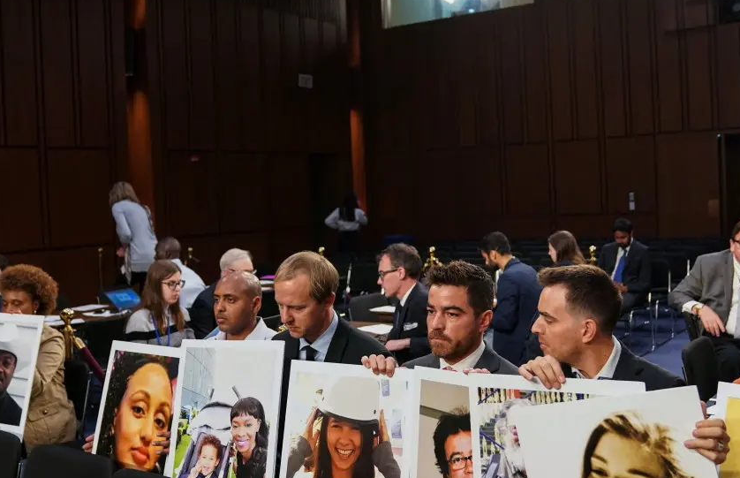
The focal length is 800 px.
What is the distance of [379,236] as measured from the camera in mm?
16735

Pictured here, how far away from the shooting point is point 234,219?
1391 cm

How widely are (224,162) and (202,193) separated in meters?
0.75

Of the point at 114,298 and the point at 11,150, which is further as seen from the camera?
the point at 11,150

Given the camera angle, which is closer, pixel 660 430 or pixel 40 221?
pixel 660 430

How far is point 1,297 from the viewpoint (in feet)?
14.7

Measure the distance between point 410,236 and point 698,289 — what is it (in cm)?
917

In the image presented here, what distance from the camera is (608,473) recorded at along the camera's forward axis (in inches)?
73.2

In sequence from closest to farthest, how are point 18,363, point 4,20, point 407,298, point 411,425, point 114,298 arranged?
point 411,425, point 18,363, point 407,298, point 114,298, point 4,20

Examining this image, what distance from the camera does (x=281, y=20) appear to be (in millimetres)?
14747

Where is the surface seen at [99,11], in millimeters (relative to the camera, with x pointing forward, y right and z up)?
(11666, -3943, 3306)

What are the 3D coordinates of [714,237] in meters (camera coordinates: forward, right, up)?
(11.78, 5.07, 0.03)

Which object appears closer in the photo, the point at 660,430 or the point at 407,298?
the point at 660,430

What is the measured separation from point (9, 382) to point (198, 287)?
3087 mm

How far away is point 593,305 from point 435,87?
13721 millimetres

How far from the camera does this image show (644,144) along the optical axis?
13742 millimetres

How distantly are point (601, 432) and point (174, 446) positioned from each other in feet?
5.47

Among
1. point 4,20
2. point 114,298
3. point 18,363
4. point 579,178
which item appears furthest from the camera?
point 579,178

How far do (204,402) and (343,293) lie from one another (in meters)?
8.37

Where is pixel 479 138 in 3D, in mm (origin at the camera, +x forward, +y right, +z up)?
(15302, 2085, 1923)

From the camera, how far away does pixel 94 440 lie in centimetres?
336

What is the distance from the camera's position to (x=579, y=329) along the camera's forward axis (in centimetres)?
245

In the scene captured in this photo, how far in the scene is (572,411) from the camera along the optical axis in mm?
1888
